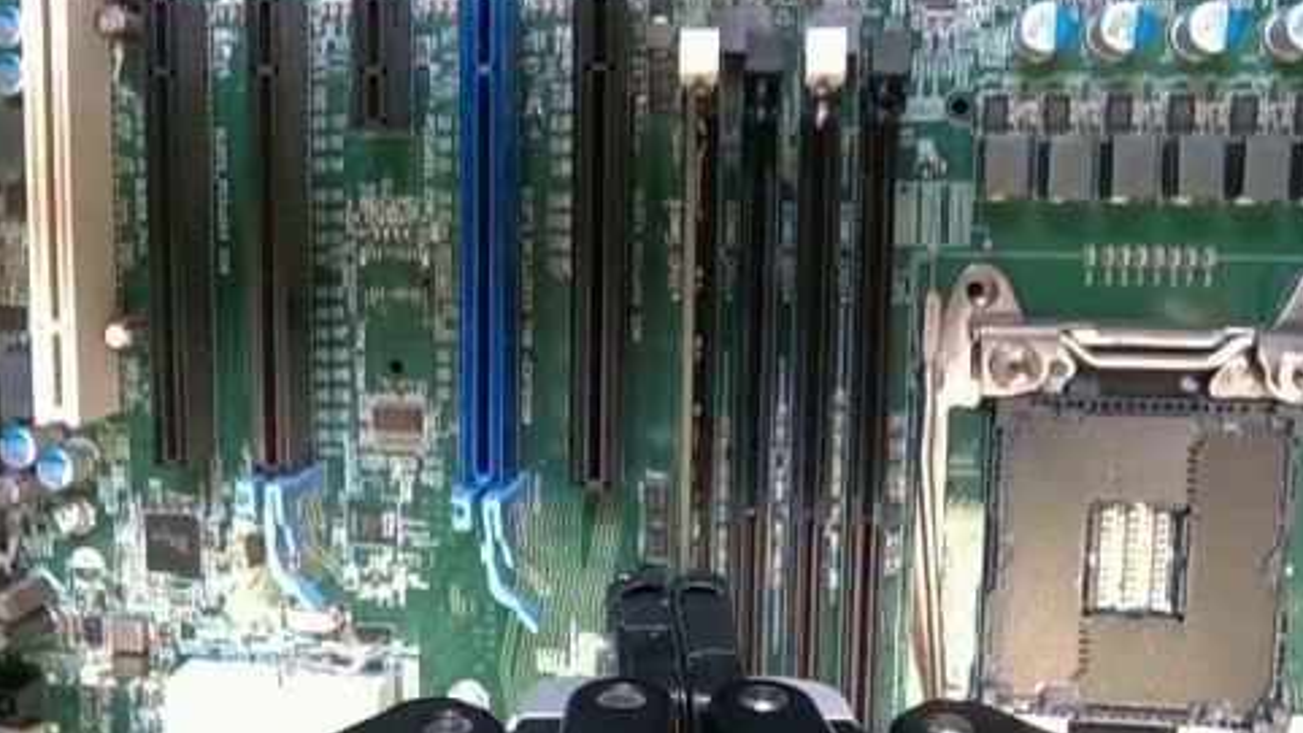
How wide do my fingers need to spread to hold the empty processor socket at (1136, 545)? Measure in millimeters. 46 millimeters
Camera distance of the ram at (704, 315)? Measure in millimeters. 191 millimeters
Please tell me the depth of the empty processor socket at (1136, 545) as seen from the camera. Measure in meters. 0.18 meters
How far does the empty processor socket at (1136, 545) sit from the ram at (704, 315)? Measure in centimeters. 9 centimeters
